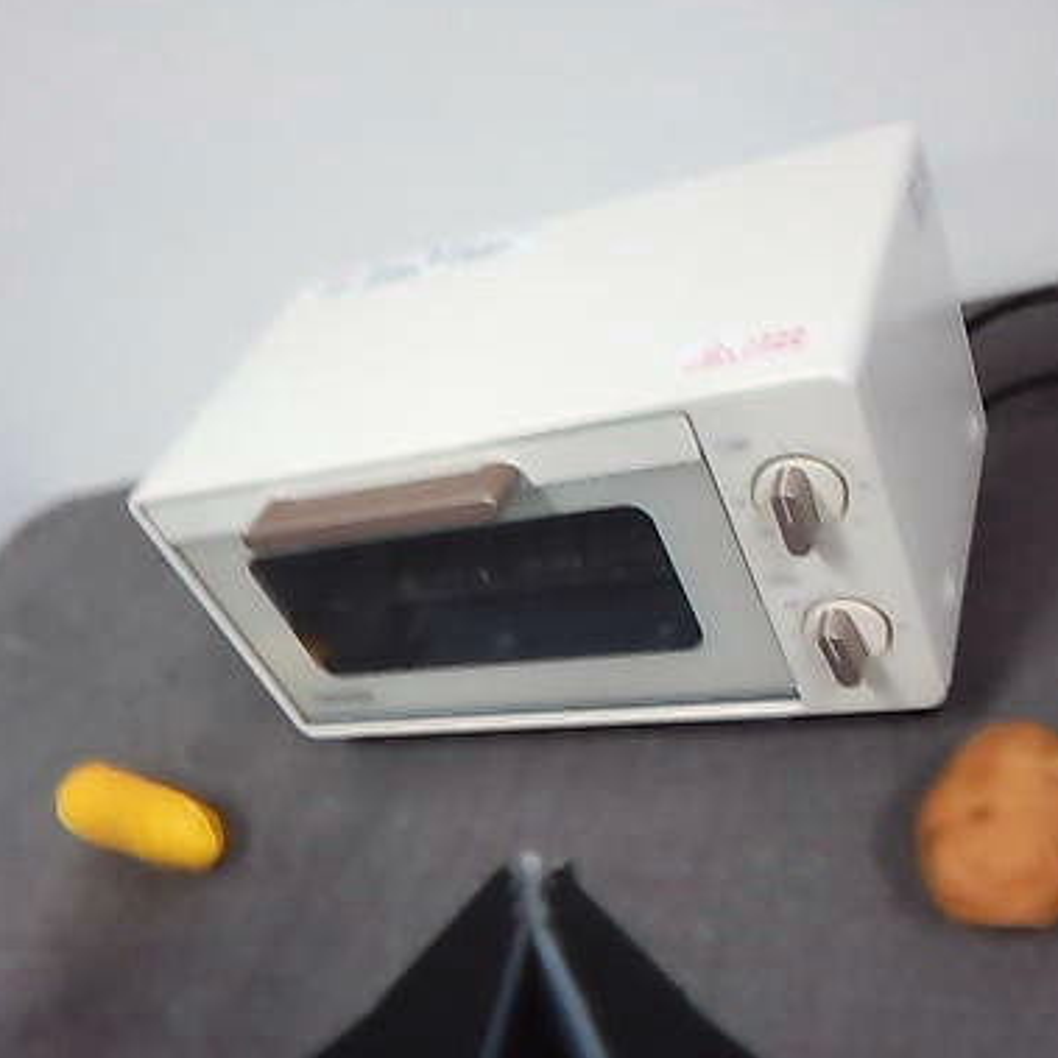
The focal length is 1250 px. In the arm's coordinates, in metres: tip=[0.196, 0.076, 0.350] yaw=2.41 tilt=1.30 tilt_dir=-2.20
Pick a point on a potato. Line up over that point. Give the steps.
Potato: pixel (1014, 824)
Going straight down, the gripper lands: below the picture
Error right in the picture: about 0.085 m
Error up in the picture: about 0.239 m
Picture right, in the arm's axes = (cos(yaw), sin(yaw)) = (cos(2.41), sin(2.41)) = (-0.744, 0.668)
Picture up, in the arm's axes = (-sin(yaw), cos(yaw)) = (-0.668, -0.744)
Move = error right * picture right + error up * picture up = 0.085 * (-0.744, 0.668) + 0.239 * (-0.668, -0.744) = (-0.223, -0.121) m
Target = tip + move = (0.196, 0.076) + (-0.223, -0.121) = (-0.027, -0.045) m
Distance to move = sqrt((-0.223)^2 + (-0.121)^2) = 0.254 m
Lined up already (within 0.02 m)? 0.254 >= 0.02, so no
